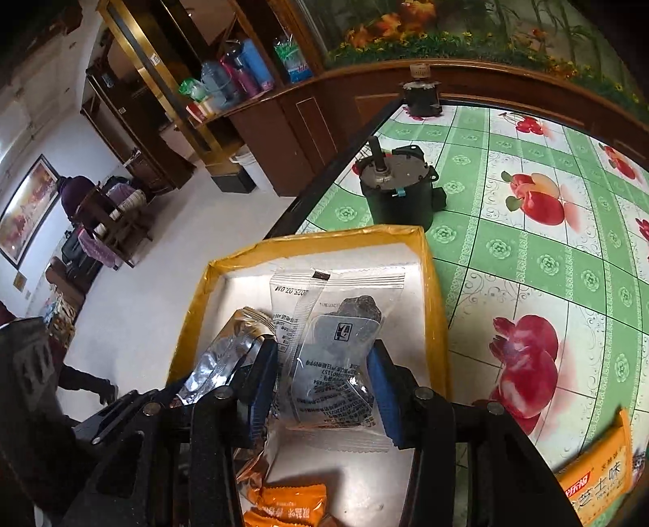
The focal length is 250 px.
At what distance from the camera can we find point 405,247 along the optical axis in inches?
6.45

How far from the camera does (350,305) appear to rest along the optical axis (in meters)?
0.117

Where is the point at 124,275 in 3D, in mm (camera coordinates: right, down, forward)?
(-2290, -52, 2251)

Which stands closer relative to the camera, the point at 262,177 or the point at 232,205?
the point at 262,177

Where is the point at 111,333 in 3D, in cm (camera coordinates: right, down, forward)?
(-203.5, 52.1, 174.9)

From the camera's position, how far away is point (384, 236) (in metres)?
0.162

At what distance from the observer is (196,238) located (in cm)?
191.8

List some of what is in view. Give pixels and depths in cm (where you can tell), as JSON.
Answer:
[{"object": "motor", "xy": [396, 191], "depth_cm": 16.8}, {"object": "tray", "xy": [432, 285], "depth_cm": 13.3}, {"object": "silver foil packet", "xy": [227, 353], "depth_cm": 15.6}, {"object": "tablecloth", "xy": [548, 251]}, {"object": "clear-wrapped dark snack", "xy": [337, 357]}]

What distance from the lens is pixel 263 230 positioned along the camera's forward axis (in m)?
1.598

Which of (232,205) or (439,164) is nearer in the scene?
(439,164)

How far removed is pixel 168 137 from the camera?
2878 millimetres

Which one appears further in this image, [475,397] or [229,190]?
[229,190]

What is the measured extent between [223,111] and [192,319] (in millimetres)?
1565

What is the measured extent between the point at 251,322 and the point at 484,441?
0.537 feet

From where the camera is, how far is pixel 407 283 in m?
0.176

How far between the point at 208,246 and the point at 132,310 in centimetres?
101.2

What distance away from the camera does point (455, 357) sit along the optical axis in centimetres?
14.3

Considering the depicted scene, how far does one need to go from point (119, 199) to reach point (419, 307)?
10.483ft
